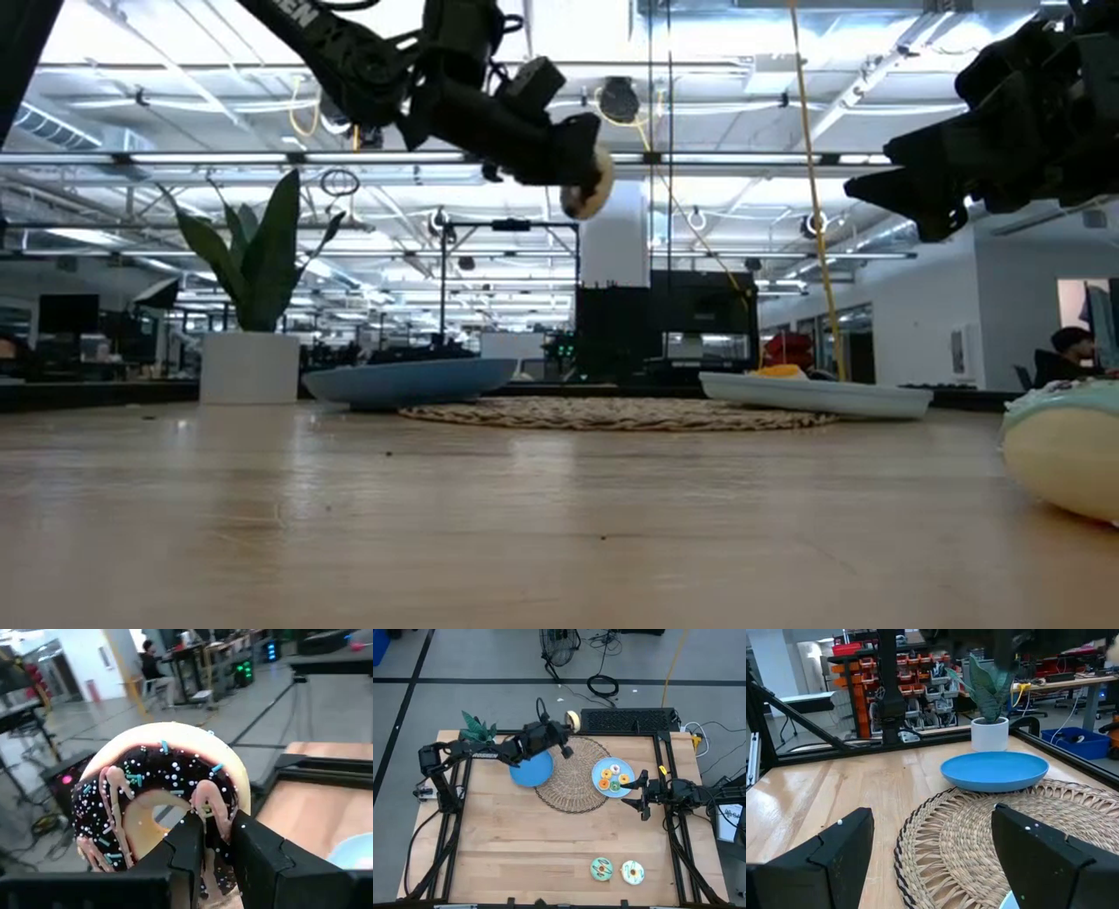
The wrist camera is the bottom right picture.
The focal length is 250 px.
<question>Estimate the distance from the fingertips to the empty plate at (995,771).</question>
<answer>43.6 cm.</answer>
